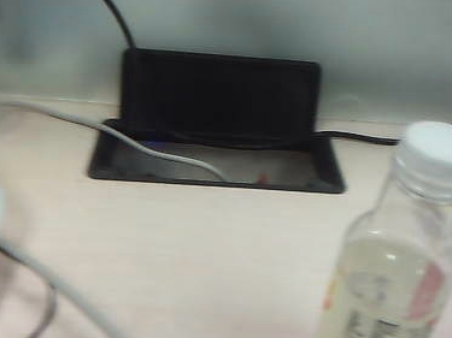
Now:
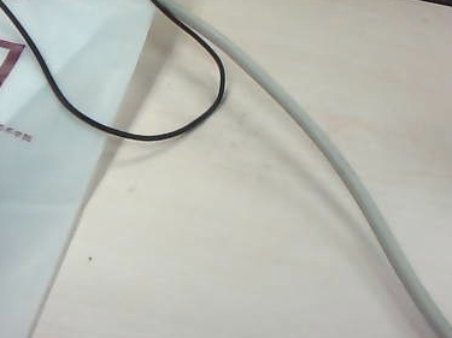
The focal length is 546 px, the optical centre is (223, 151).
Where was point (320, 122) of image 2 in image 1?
[129, 316]
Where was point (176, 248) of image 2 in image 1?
out of view
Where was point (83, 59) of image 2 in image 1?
out of view
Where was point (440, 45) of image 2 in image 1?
[224, 225]
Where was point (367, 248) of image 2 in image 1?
out of view
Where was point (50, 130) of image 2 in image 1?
out of view
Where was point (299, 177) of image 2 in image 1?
out of view
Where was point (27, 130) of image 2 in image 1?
out of view
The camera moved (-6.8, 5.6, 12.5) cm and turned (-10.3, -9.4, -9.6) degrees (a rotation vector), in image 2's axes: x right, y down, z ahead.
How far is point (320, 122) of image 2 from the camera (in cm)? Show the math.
Same point in image 1: (129, 316)
Lens distortion: small
Without the rotation = (129, 316) rotated by (10.3, 9.4, 9.6) degrees = (204, 202)
Parallax in x = 204 - 320 = -116 px
Pixels from centre = 204 - 223 = -19 px
Depth = (focal length * move right - pixels from centre * move ahead) / parallax = (546 * (-6.8) - (-19) * 12.5) / (-116) = (-3712.8 - (-237.5)) / (-116) = -3475.3 / (-116) = 30.0 cm
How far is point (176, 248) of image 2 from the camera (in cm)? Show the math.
Same point in image 1: out of view, so can't triangulate
Depth by eye ~ 23.5 cm
